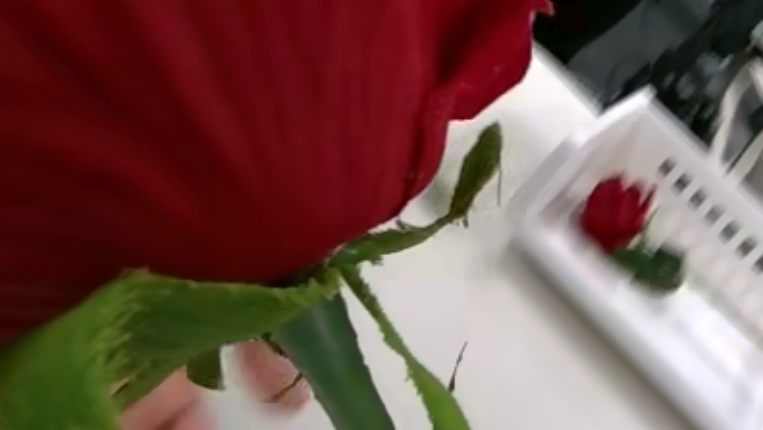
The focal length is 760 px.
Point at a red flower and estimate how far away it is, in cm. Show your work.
Position in the image: (615, 215)
Edges: (596, 242), (635, 183)
Size in pixels = sqrt((635 - 596)**2 + (242 - 183)**2) = 71 px
Real size ~ 7.4 cm
Depth = focal length * real size / size in pixels = 760 * 7.4 / 71 = 79.2 cm
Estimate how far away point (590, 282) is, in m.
0.68
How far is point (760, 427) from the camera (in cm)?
72.3
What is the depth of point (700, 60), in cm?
114.5
